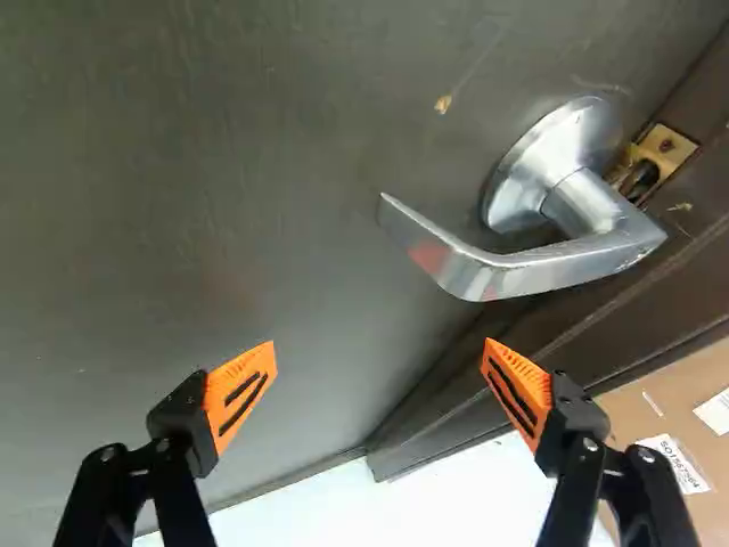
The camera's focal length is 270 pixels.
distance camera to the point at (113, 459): 9.6 centimetres
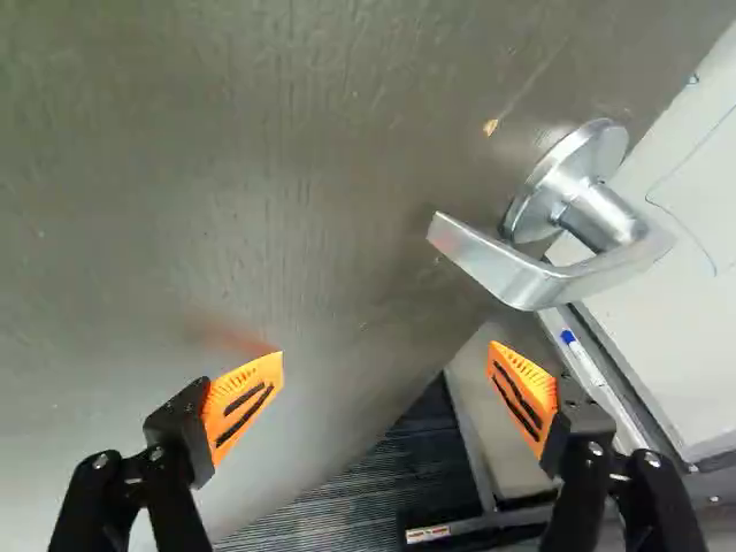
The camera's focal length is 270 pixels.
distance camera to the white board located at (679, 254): 42.9 centimetres
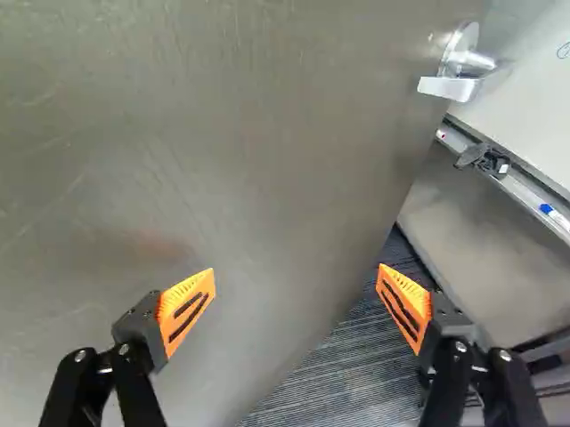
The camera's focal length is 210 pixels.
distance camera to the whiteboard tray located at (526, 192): 56.6 centimetres
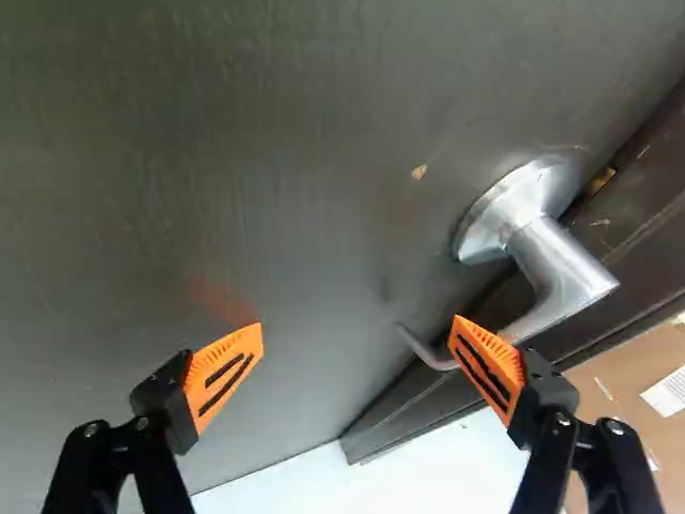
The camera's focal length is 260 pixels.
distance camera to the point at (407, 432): 47.8 centimetres
